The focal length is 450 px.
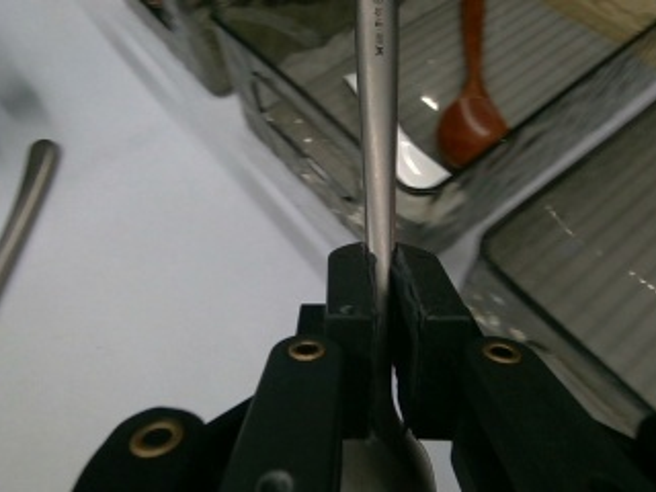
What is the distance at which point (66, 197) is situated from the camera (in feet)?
0.877

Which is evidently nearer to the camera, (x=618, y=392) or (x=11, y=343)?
(x=618, y=392)

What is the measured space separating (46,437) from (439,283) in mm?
205

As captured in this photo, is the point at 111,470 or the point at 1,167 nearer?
the point at 111,470

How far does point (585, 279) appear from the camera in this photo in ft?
0.717

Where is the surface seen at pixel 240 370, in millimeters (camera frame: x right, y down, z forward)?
(-41, 58, 210)

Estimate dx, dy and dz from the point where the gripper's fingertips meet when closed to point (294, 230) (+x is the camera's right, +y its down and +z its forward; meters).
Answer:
(-0.029, -0.015, 0.133)

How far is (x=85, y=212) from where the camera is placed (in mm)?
261

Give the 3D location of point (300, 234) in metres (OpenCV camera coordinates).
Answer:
(-0.015, -0.006, 0.243)

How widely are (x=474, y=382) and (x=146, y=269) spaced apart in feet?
0.692

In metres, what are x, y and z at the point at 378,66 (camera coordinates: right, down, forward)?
(0.011, -0.038, 0.093)

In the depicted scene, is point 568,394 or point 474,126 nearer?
point 568,394

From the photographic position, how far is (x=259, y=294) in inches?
8.99

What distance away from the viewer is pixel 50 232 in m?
0.255

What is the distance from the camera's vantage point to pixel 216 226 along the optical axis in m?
0.250

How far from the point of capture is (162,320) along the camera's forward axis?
0.737 ft

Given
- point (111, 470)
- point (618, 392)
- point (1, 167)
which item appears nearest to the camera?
point (111, 470)

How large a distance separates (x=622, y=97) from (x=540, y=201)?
8.1 cm

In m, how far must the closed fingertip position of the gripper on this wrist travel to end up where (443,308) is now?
0.038

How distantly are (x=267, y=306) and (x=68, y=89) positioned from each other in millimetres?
227

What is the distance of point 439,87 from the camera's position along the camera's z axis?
0.291 meters

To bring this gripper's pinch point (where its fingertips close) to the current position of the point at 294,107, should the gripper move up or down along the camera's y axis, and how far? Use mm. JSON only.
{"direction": "up", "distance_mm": 70}

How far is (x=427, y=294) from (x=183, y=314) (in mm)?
173

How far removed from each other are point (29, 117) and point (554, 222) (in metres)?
0.338

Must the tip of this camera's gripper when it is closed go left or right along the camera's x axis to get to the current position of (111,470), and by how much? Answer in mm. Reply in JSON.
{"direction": "left", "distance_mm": 35}

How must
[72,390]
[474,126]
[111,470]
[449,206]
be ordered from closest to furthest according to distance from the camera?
[111,470], [449,206], [72,390], [474,126]

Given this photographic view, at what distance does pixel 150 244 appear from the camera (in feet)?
0.810
